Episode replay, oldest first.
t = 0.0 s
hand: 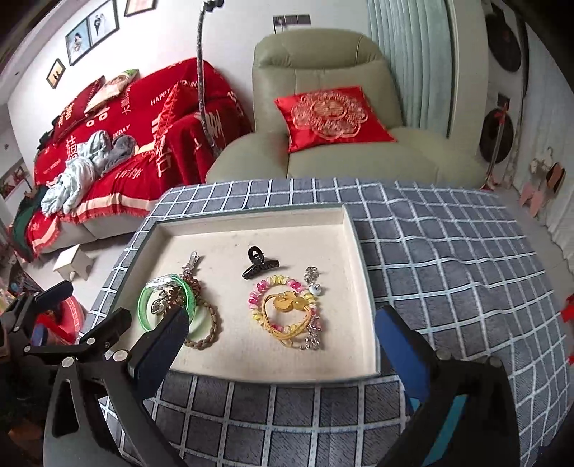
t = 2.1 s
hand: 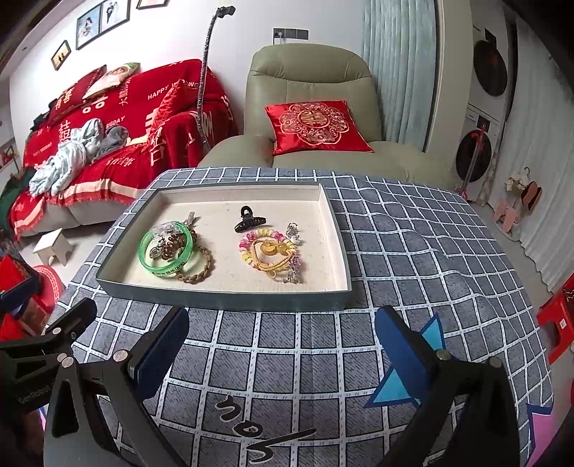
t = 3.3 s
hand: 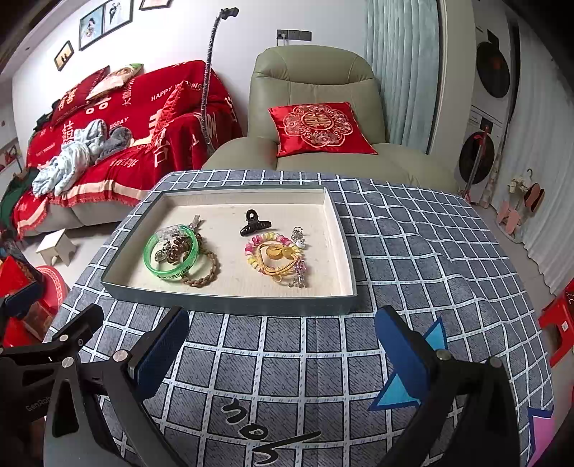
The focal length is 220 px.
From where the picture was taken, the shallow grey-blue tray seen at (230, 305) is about 0.20 meters away.
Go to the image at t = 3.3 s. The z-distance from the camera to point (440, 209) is 0.37 meters.
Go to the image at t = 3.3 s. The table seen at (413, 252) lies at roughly 0.28 meters from the camera.
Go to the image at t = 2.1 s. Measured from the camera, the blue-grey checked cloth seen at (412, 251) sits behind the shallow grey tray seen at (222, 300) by 0.08 meters.
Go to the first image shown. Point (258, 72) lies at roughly 0.89 meters from the camera.
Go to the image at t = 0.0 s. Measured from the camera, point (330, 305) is 0.22 meters away.
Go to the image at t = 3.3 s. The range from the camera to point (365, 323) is 0.21 meters.
